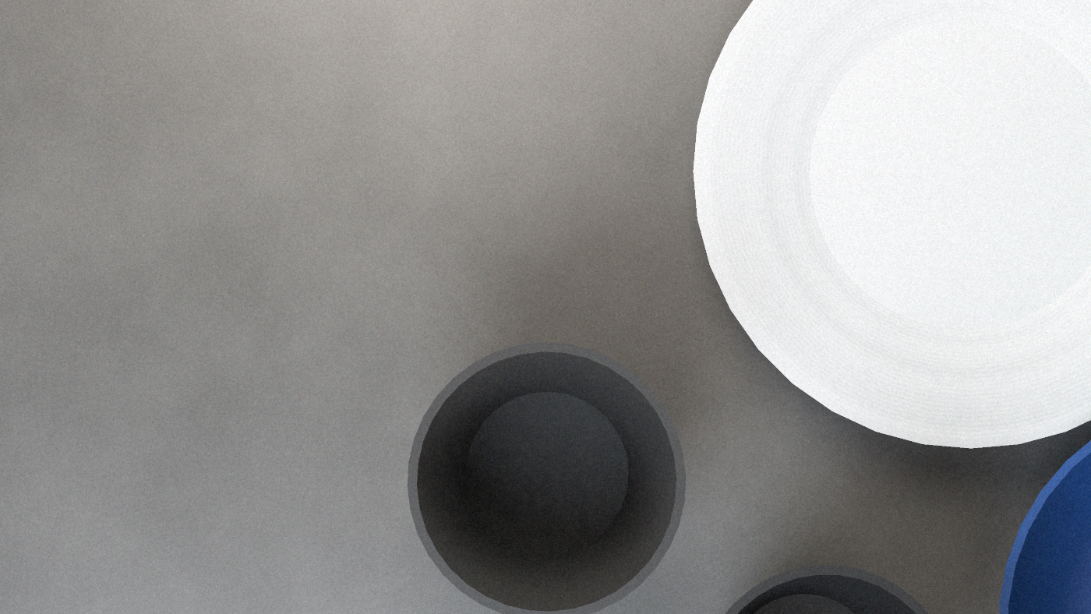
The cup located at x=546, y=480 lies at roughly 105.1 cm from the camera.
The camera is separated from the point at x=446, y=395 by 97.4 cm.
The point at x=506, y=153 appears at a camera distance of 105.7 cm.
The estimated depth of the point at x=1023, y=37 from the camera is 105.4 cm.
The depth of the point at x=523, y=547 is 105.0 cm.
